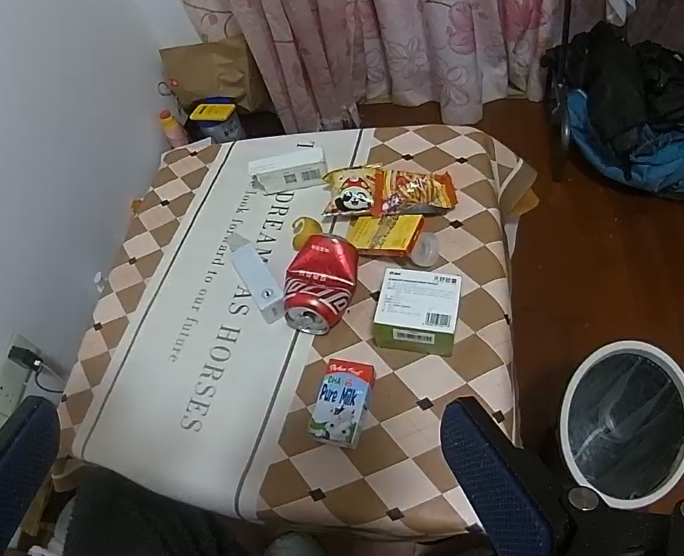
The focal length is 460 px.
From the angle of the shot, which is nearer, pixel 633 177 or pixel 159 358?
pixel 159 358

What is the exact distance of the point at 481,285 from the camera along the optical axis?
522 millimetres

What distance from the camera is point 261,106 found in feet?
4.490

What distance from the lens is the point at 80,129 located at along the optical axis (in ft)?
3.137

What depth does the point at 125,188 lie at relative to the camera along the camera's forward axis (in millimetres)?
1149

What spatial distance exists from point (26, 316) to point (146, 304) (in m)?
0.467

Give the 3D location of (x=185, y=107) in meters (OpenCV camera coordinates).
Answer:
(-0.494, -0.562, 1.353)

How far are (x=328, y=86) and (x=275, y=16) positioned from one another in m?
0.298

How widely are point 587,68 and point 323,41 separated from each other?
2.449ft

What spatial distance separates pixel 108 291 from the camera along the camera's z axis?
62.5 cm

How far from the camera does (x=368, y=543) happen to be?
750 mm

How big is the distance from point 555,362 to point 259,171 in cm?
70.8

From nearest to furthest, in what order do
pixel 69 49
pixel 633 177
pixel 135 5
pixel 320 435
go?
1. pixel 320 435
2. pixel 69 49
3. pixel 633 177
4. pixel 135 5

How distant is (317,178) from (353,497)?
43.3 centimetres

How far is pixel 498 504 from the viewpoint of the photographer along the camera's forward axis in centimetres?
8.9

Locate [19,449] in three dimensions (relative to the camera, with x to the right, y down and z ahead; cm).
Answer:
(-7.1, 4.1, 7.9)

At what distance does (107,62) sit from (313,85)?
58.4cm

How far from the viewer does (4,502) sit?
0.069 meters

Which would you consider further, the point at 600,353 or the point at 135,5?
the point at 135,5

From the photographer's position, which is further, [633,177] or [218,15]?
[218,15]

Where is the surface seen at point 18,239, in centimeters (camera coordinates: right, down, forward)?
(-68.3, -8.1, 79.3)

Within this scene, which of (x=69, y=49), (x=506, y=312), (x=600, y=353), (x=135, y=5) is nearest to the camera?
(x=506, y=312)

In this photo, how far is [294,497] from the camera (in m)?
0.427
